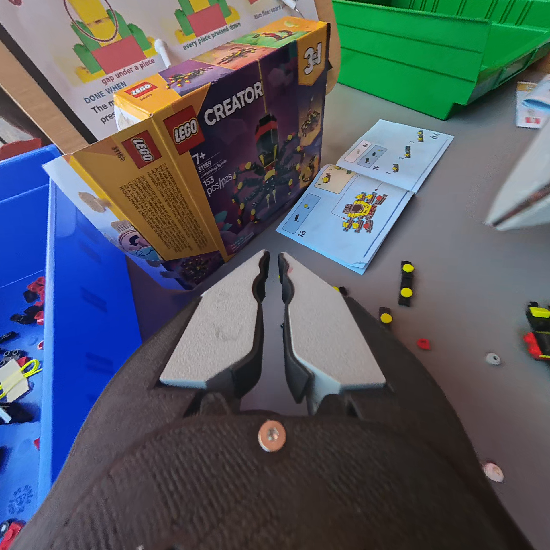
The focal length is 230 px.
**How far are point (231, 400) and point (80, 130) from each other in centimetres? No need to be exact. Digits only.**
22

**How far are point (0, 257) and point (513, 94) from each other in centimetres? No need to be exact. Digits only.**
69

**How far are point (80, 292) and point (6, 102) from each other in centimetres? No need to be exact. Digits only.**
177

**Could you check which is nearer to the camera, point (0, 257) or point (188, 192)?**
point (188, 192)

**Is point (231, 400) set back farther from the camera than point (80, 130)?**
nope

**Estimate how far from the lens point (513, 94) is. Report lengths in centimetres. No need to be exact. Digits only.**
34

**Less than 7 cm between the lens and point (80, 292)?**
nope

